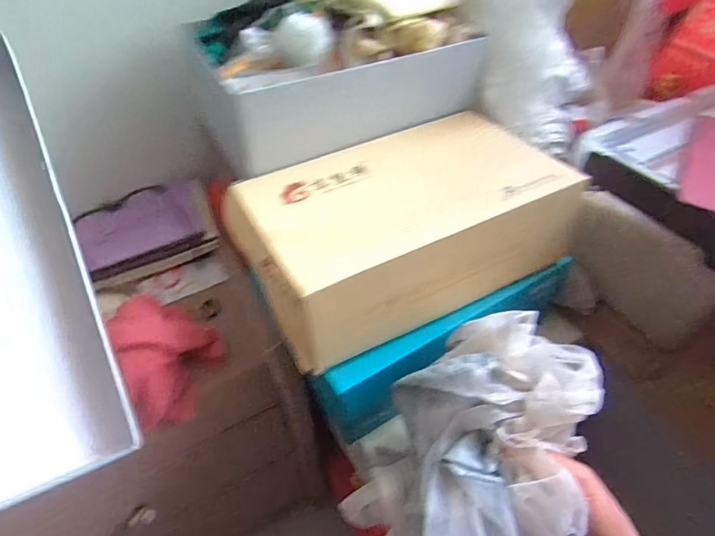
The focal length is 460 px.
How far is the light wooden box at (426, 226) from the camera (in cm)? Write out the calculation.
Endpoints: (276, 320), (586, 177)
True span ≈ 36.7 cm
Span in pixels = √((586 - 276)² + (320 - 177)²) = 341 px
Distance from the camera = focal length · true span / span in pixels = 460 · 36.7 / 341 = 49.5 cm
